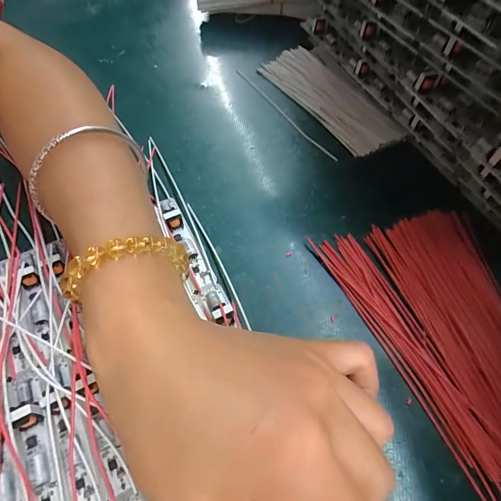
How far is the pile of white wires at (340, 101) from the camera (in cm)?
28.5
